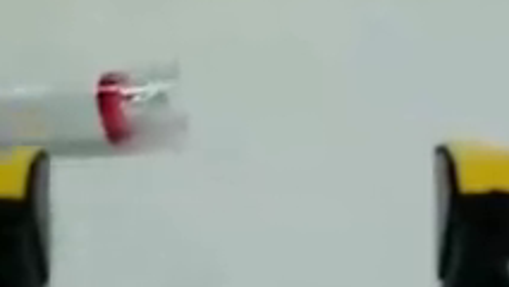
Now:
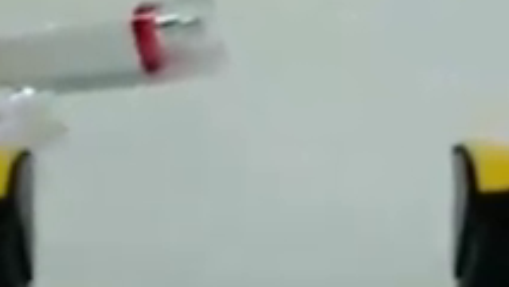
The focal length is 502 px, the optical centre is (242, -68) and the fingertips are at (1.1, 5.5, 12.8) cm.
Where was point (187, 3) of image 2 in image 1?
[153, 78]
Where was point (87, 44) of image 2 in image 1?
[52, 112]
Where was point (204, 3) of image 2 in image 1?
[169, 77]
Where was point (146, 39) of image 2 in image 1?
[111, 110]
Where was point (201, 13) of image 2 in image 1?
[166, 86]
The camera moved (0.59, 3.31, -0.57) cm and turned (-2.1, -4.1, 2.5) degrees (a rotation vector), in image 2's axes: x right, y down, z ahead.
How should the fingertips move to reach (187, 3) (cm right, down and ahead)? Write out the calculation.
In image 1: (153, 78)
Lens distortion: too large to triangulate
Estimated depth ≈ 29.9 cm
Right of the camera = (x − centre x) × depth / focal length = (187 − 242) × 29.9 / 502 = -3.3 cm
Down from the camera = (y − centre y) × depth / focal length = (3 − (-68)) × 29.9 / 502 = 4.2 cm
Offset = (right, down, depth) − fingertips = (-3.3, 4.2, 29.9) − (1.1, 5.5, 12.8) = (-4.4, -1.3, 17.1) cm
Would the fingertips close on that exact spot? no
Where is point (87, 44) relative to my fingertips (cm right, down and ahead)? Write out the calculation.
In image 1: (52, 112)
Lens distortion: too large to triangulate
Estimated depth ≈ 28.9 cm
Right of the camera ≈ -9.4 cm
Down from the camera ≈ 6.8 cm
Offset = (right, down, depth) − fingertips = (-9.4, 6.8, 28.9) − (1.1, 5.5, 12.8) = (-10.5, 1.3, 16.1) cm
Would the fingertips close on that exact spot? no
